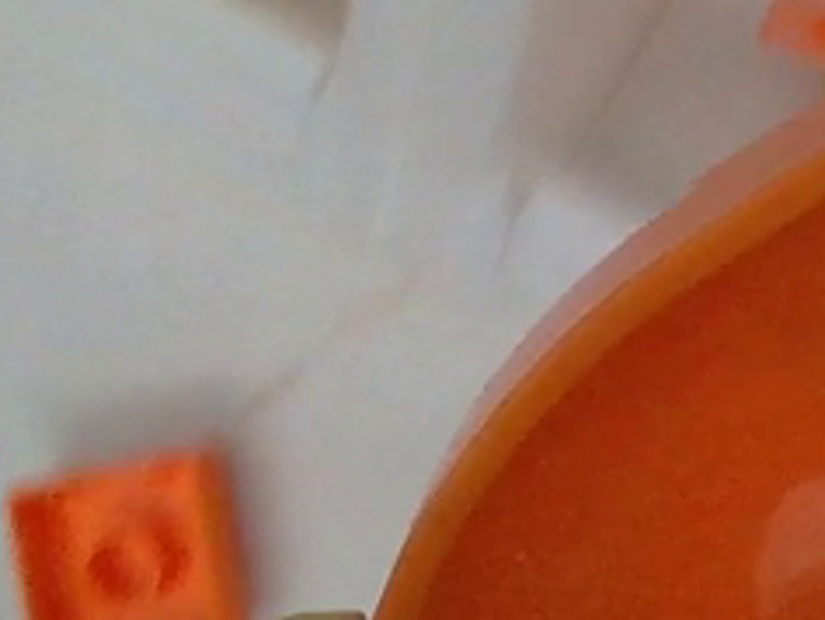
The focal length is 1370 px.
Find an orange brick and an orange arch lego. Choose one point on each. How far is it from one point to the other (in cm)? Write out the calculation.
Orange brick: pixel (130, 566), depth: about 21.3 cm
Orange arch lego: pixel (805, 485), depth: about 7.5 cm
Offset in the image plane: about 9.5 cm
Depth offset = 21.3 - 7.5 = 13.8 cm
Total distance = sqrt(offset in the image plane^2 + depth offset^2) = sqrt(9.5^2 + 13.8^2) = 16.8 cm
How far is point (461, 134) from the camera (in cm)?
16.3
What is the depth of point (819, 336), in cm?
7.5
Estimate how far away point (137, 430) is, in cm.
22.3
